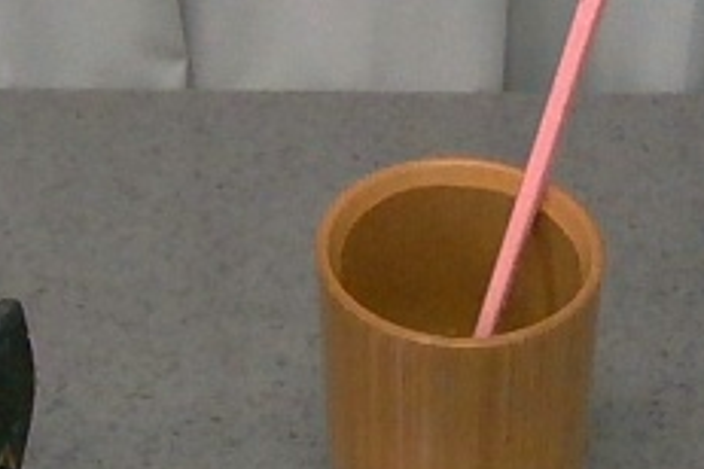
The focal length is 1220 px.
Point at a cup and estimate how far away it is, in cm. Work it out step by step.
Position in the image: (455, 427)
Opposite edges: (327, 398), (586, 398)
Span in pixels = 586 - 327 = 259 px
Real span ≈ 7.4 cm
Depth = focal length × real span / span in pixels = 1220 × 7.4 / 259 = 34.9 cm
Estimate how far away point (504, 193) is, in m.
0.376
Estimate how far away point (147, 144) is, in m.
0.613
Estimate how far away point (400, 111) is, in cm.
63.7
